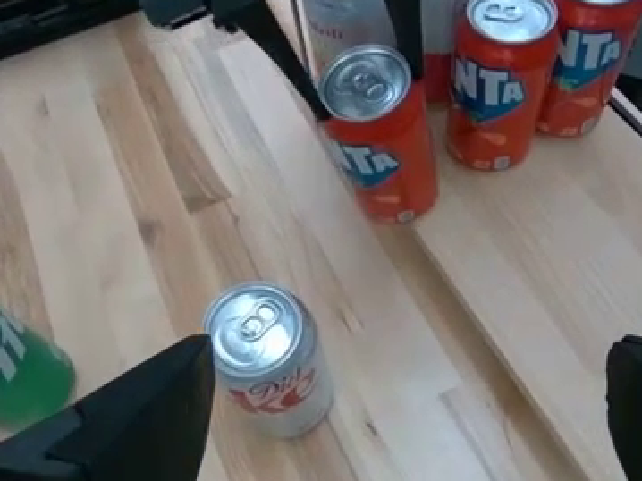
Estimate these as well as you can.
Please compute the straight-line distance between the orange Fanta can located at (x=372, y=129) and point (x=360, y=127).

Measured in 3D, the distance from the orange Fanta can located at (x=372, y=129) to point (x=360, y=127) is 0.7 centimeters.

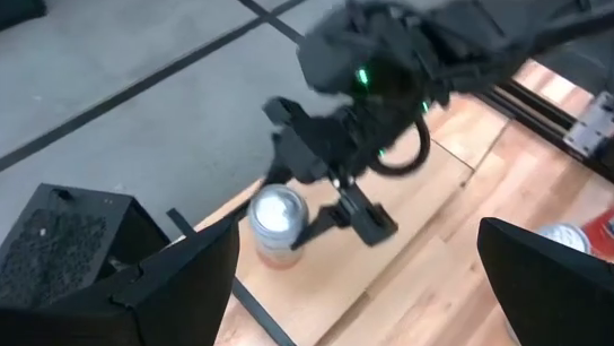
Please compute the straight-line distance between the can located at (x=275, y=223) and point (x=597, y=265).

Measured in 3D, the distance from the can located at (x=275, y=223) to point (x=597, y=265) is 35.7 centimeters.

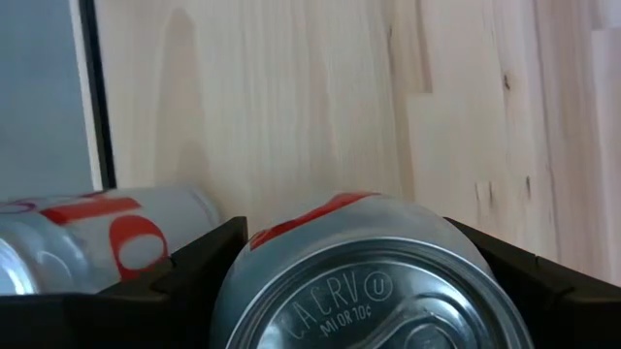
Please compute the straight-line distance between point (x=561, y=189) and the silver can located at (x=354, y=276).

Measured in 3D, the distance from point (x=561, y=189) to the silver can located at (x=354, y=276) is 22.7 centimeters.

